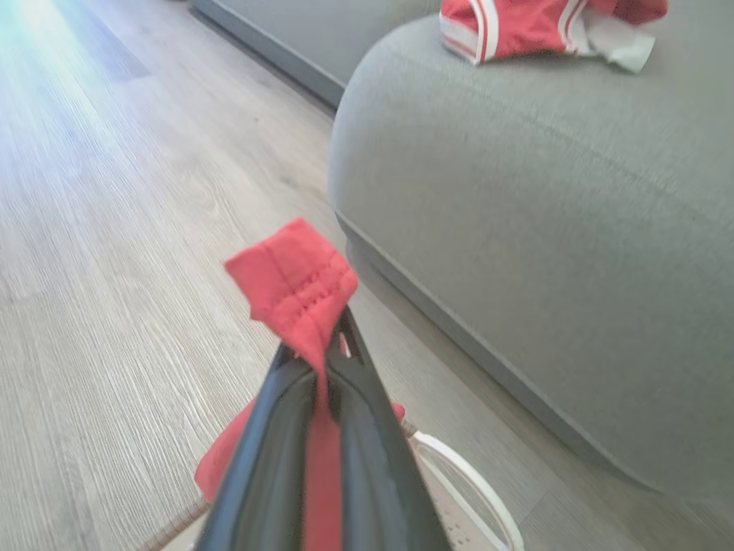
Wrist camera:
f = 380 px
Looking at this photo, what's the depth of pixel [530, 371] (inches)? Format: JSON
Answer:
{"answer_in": 15.9}
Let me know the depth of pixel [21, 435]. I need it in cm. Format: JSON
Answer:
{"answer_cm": 39.7}
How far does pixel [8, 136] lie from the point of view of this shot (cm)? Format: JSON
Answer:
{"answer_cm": 70.6}
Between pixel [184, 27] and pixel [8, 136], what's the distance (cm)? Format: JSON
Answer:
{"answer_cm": 71.1}
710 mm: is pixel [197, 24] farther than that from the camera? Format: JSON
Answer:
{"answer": true}
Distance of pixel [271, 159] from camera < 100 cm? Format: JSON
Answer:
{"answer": true}
